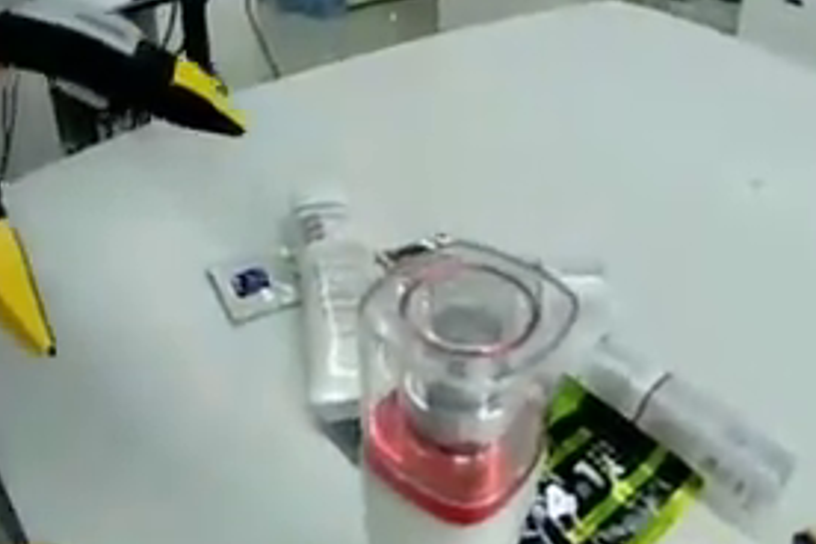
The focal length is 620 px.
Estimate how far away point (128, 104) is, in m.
0.249
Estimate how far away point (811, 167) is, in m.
0.558
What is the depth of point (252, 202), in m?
0.456
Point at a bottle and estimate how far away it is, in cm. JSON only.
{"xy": [465, 326], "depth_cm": 12.1}
